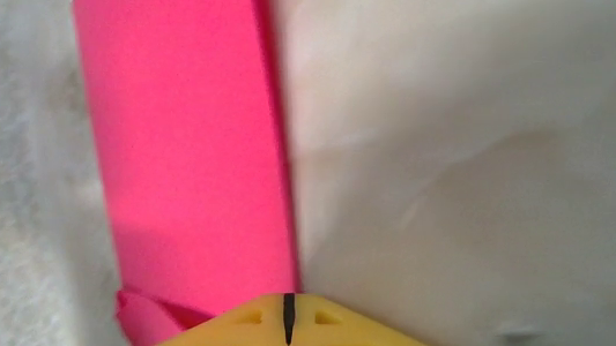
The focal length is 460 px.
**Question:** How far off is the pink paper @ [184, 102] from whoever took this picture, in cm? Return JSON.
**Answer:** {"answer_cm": 11.7}

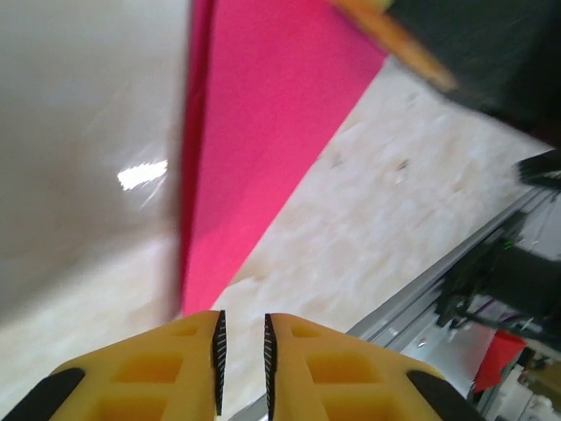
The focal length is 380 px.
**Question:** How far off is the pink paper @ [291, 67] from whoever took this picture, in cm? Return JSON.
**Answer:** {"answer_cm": 12.2}

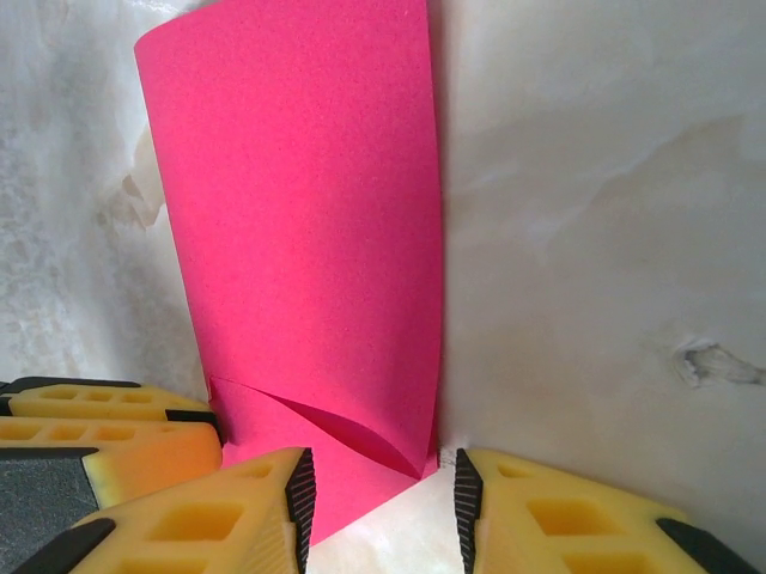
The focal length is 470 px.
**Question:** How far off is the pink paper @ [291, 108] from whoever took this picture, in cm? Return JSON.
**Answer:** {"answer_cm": 9.9}

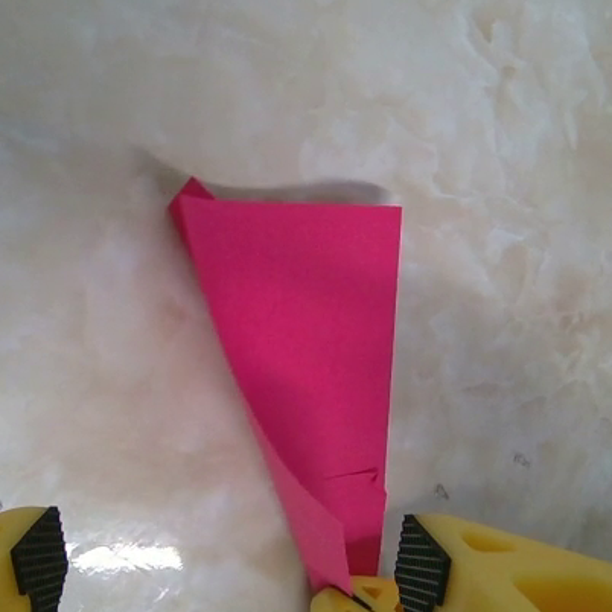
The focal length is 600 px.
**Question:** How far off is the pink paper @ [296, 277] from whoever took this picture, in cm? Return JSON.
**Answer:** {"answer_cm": 19.5}

